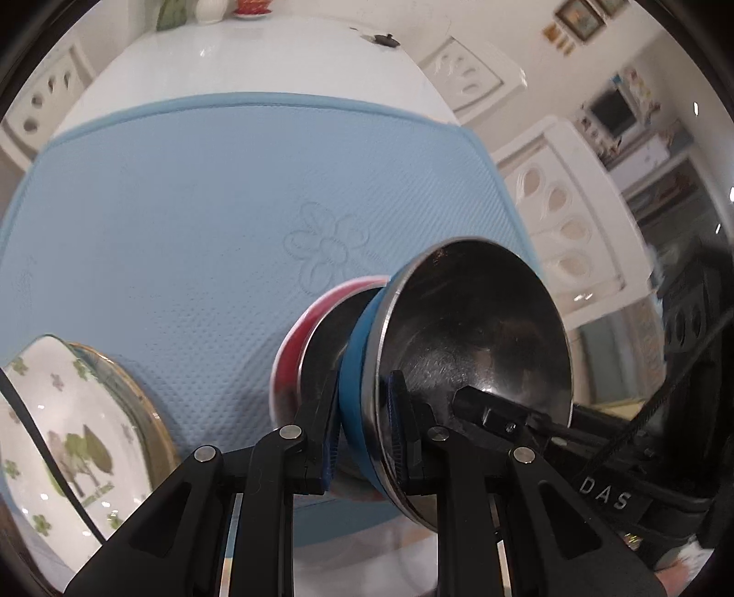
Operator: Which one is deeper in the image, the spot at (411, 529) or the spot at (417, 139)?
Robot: The spot at (417, 139)
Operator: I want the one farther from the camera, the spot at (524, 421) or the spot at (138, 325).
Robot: The spot at (138, 325)
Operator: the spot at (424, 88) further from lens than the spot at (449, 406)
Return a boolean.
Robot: True
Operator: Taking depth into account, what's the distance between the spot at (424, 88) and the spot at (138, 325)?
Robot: 64 cm
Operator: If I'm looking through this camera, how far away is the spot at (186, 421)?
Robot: 16 cm
